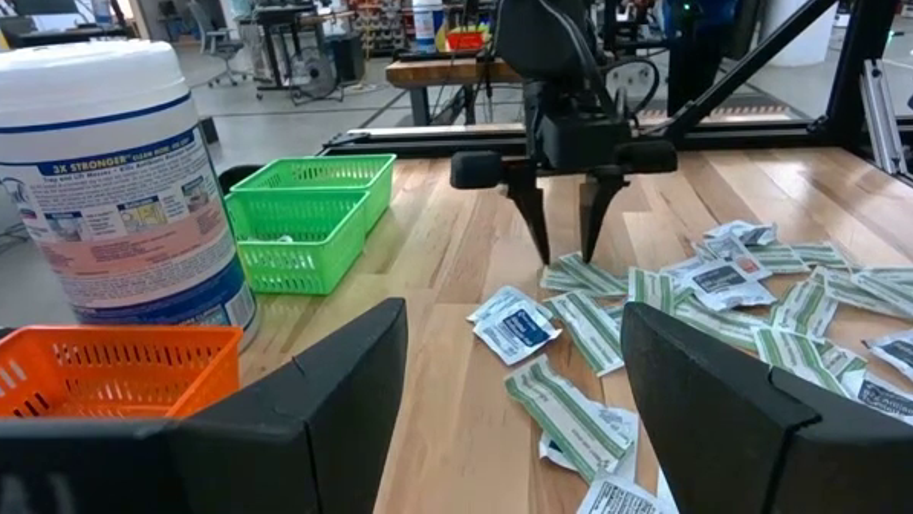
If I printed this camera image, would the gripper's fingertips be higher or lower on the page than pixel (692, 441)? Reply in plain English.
In the camera image, the gripper's fingertips appear higher than pixel (692, 441).
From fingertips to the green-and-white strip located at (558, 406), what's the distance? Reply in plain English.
About 20.9 cm.
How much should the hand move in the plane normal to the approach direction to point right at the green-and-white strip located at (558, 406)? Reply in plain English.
You'd move 3.8 cm right and 13.9 cm down.
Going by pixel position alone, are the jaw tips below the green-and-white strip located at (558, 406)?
No.
